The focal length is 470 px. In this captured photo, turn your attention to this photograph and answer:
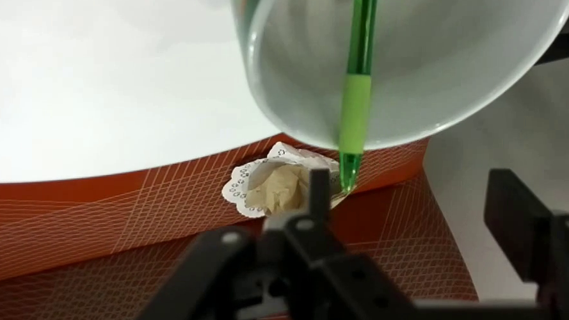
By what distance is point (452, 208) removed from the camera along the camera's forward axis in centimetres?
125.1

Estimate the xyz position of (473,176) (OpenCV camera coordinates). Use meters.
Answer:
(0.536, 0.048, 1.296)

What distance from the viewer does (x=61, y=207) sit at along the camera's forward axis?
889mm

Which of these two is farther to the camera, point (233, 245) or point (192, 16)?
point (192, 16)

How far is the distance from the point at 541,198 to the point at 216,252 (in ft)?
4.423

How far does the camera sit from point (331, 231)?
12.3 cm

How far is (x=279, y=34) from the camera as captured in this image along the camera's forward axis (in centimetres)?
21.1

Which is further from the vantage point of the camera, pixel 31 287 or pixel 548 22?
pixel 31 287

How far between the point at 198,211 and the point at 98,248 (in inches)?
9.12

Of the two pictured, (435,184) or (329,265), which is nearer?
(329,265)

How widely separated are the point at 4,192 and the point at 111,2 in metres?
0.739

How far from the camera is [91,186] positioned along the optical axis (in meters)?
0.854

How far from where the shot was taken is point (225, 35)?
0.830 ft

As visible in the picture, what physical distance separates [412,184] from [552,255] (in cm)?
105.0

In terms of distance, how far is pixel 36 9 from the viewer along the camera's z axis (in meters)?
0.223

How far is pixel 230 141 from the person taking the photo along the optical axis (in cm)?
33.8

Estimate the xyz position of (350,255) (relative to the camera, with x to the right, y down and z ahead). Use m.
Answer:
(0.015, 0.021, 0.103)
